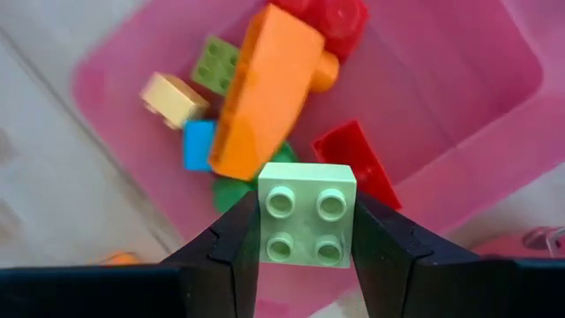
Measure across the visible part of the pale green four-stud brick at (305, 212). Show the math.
True span ≈ 3.6 cm
Endpoints: (302, 265), (308, 163)
Span in pixels = sqrt((308 - 302)^2 + (265 - 163)^2) = 102 px
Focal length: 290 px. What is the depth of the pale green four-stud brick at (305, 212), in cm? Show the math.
Distance = focal length * true span / span in pixels = 290 * 3.6 / 102 = 10.2 cm
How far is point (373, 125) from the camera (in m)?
0.21
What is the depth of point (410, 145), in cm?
20.9
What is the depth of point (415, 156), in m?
0.21
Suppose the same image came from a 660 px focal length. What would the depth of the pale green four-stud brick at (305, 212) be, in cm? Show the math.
Distance = focal length * true span / span in pixels = 660 * 3.6 / 102 = 23.3 cm
